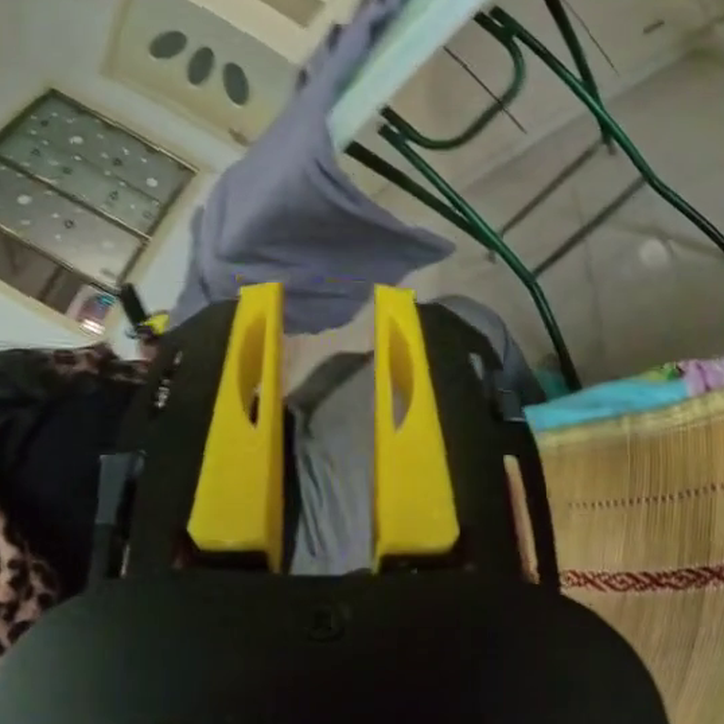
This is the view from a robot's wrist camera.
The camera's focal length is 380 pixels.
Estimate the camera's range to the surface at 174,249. I'd say 227.6 cm.
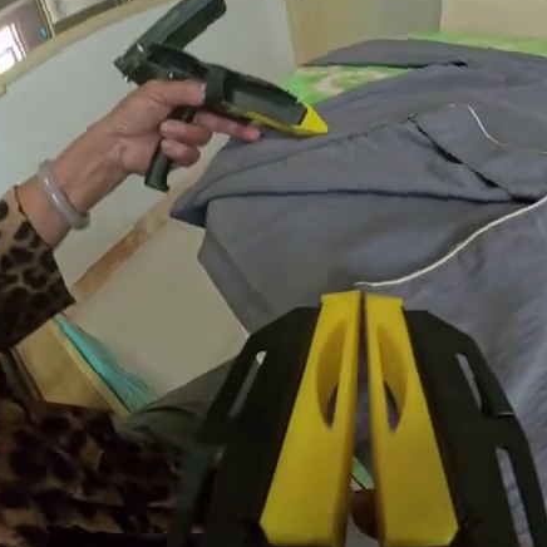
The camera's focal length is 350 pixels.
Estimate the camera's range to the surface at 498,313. I'd say 22.0 cm.
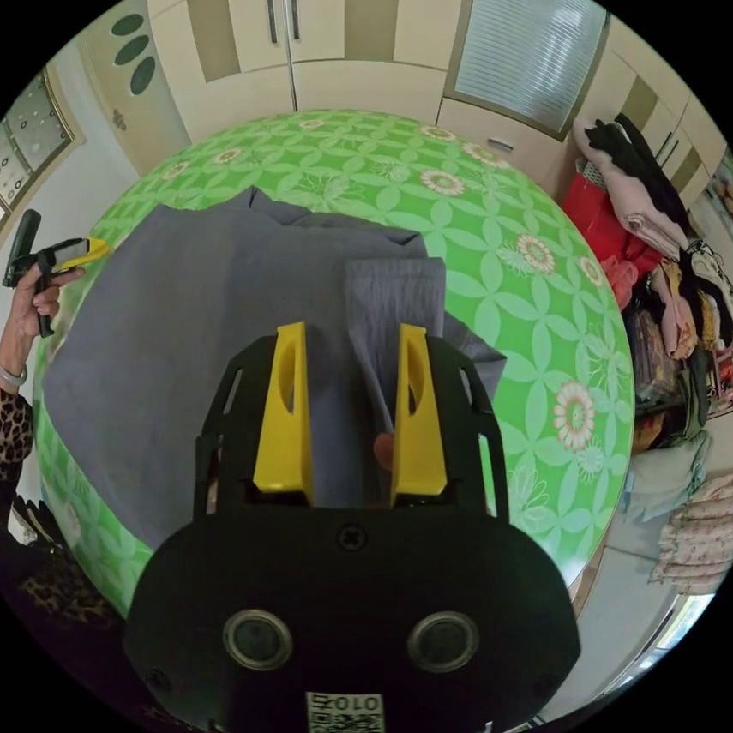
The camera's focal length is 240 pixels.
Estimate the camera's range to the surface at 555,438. I'd say 22.2 cm.
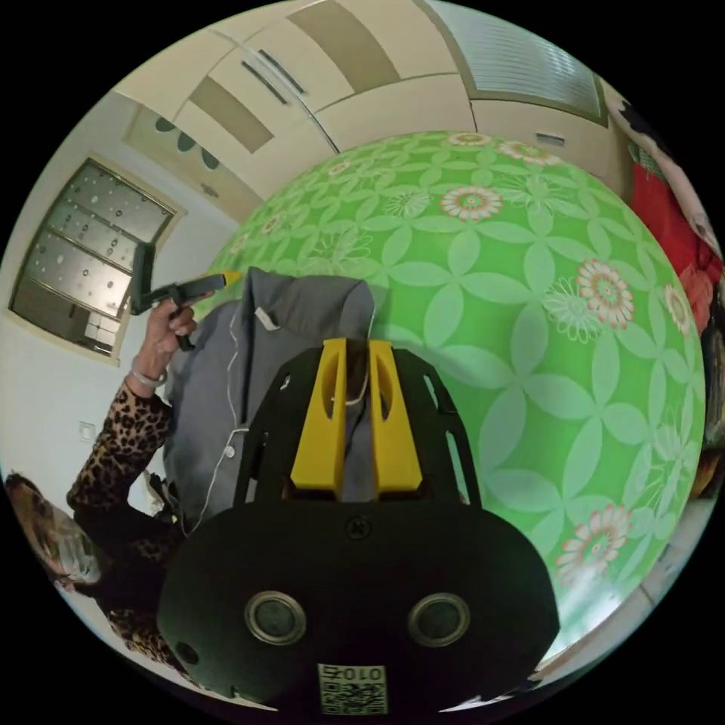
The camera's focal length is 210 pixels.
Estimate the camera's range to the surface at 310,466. I'd say 6.3 cm.
